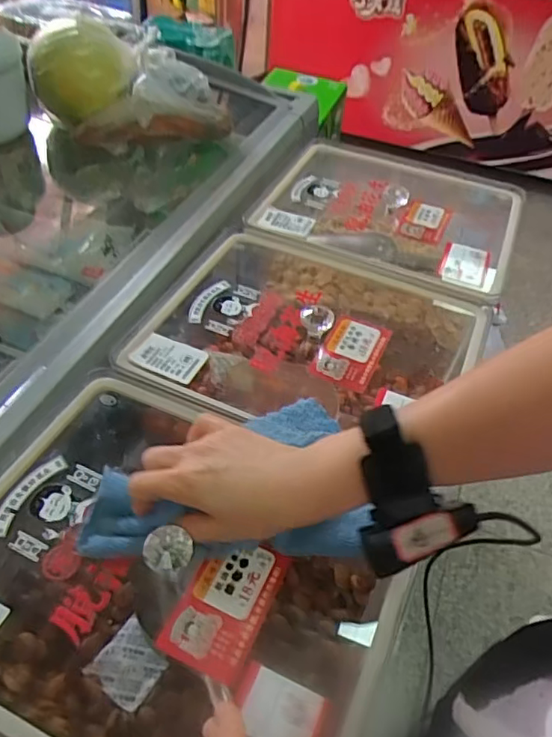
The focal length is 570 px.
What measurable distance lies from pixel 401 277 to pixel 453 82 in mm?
2350

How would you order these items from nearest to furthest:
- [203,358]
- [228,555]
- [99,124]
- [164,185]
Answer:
[228,555], [203,358], [99,124], [164,185]

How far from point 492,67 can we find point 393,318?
228.0 cm

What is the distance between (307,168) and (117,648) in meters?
0.61

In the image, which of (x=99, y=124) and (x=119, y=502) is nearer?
(x=119, y=502)

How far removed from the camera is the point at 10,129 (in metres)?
0.88

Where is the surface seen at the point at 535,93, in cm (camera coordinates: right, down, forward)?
(110.2, -116.3, 242.6)

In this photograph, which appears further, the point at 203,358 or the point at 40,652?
the point at 203,358

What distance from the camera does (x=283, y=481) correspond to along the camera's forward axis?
34.3cm

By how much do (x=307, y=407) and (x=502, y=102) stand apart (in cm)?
255.5

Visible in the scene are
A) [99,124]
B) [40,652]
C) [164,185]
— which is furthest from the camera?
[164,185]

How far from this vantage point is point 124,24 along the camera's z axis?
3.565 ft

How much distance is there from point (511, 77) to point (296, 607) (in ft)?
8.50

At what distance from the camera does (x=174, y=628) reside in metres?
0.36

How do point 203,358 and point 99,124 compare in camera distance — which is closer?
point 203,358

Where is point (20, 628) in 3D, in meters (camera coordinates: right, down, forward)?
(-0.196, 0.198, 0.438)

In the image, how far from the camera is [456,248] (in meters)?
0.65

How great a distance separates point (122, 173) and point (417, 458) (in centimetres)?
105.5

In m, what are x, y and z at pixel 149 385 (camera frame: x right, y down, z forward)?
(-0.109, 0.015, 0.494)

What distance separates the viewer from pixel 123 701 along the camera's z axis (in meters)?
0.42

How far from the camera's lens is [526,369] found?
11.70 inches

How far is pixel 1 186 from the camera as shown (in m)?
1.21

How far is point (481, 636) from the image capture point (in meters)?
1.21
